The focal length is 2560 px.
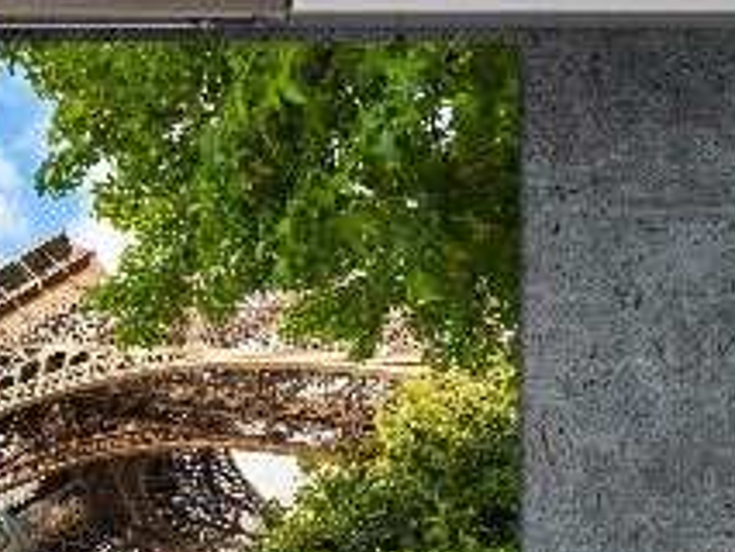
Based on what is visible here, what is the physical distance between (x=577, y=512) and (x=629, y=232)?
29cm

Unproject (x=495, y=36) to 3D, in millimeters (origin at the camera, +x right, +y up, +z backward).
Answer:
(127, 240, -2579)

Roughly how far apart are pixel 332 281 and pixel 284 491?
0.22 meters

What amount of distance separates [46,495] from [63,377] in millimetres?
122

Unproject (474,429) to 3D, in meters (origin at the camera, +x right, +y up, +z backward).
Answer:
(0.11, -0.16, -2.60)

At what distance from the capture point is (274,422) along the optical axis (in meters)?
2.61

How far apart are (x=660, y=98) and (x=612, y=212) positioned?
12 cm

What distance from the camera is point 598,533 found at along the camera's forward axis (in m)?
2.59

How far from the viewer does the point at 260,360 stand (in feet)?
8.55

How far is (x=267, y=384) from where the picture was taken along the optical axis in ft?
8.55

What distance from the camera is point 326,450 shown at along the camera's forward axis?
2.60 m

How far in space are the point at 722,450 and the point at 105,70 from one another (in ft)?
2.41

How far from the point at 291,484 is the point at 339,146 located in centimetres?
35

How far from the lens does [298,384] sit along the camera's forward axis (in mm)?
2606

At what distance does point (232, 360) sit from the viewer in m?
2.61

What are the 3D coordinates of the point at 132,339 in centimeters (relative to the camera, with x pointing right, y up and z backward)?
(-24, -7, -261)

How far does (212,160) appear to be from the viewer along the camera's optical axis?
2595 mm

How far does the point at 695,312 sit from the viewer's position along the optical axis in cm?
258
